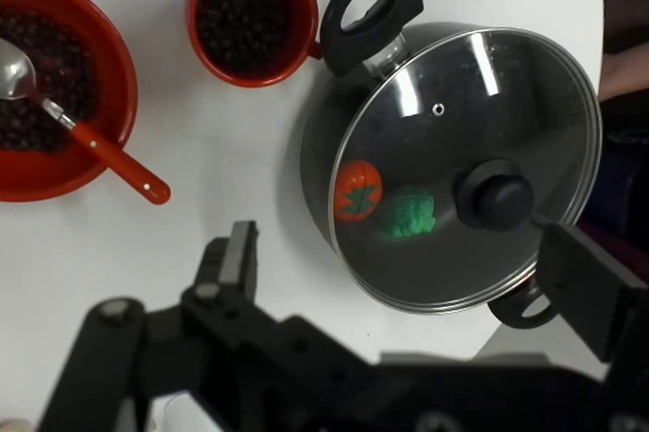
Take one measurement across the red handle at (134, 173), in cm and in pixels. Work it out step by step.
Real span ≈ 8.5 cm
Edge pixels: (74, 125), (168, 200)
Apparent span = sqrt((168 - 74)^2 + (200 - 125)^2) = 120 px
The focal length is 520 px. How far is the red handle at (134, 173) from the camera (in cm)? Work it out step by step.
Distance = focal length * real span / apparent span = 520 * 8.5 / 120 = 36.8 cm
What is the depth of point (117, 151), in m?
0.371
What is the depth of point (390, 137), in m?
0.385
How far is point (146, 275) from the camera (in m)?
0.481
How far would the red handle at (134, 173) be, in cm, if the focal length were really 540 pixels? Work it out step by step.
Distance = focal length * real span / apparent span = 540 * 8.5 / 120 = 38.2 cm
